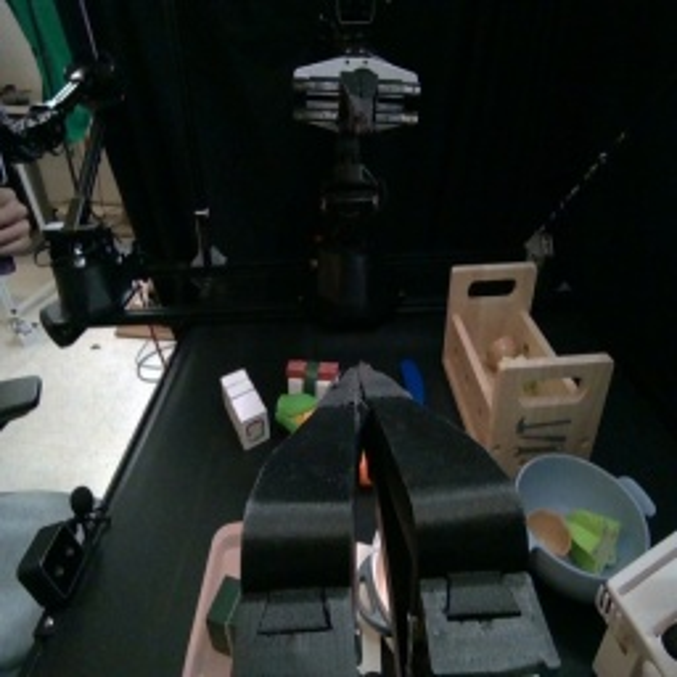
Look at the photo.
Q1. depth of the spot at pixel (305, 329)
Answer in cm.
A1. About 86.2 cm.

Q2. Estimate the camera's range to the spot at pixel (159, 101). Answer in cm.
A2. About 79.8 cm.

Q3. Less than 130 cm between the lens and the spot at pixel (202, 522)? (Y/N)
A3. Y.

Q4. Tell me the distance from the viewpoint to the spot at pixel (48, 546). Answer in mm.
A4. About 418 mm.

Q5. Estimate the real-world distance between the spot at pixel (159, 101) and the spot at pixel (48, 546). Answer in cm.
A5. About 63.2 cm.

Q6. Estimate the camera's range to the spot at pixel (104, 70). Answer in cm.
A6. About 70.6 cm.

